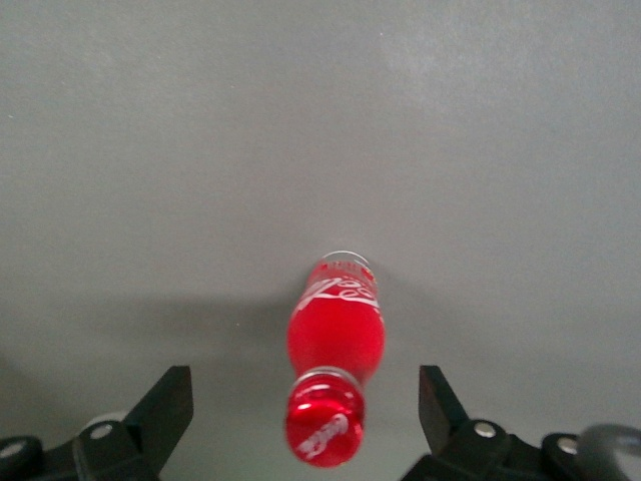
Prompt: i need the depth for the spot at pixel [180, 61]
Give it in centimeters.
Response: 28.5

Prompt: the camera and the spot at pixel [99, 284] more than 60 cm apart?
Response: no

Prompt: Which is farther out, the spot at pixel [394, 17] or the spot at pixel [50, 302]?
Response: spot at pixel [50, 302]

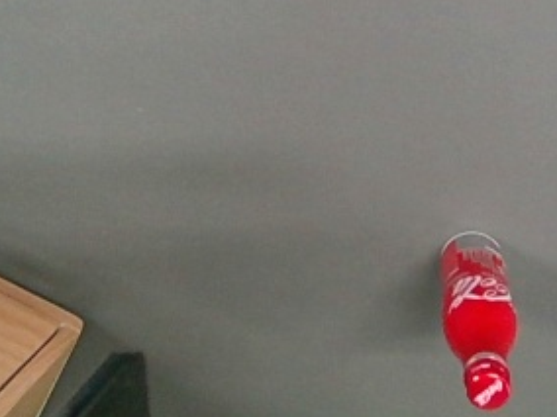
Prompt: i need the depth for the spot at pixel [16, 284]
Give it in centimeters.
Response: 69.0

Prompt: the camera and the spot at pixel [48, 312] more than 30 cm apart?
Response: yes

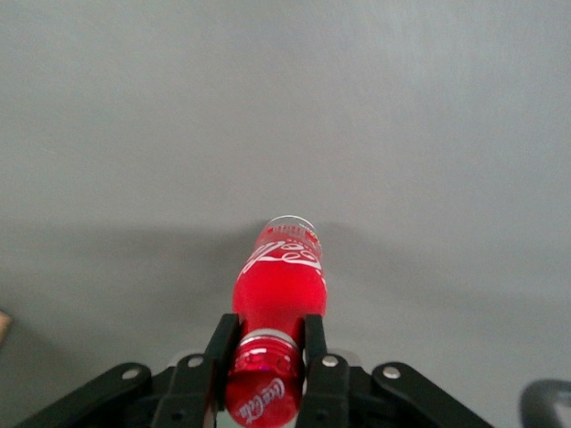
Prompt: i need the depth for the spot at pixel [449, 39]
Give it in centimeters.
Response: 31.2

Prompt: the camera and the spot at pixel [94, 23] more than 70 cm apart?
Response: no

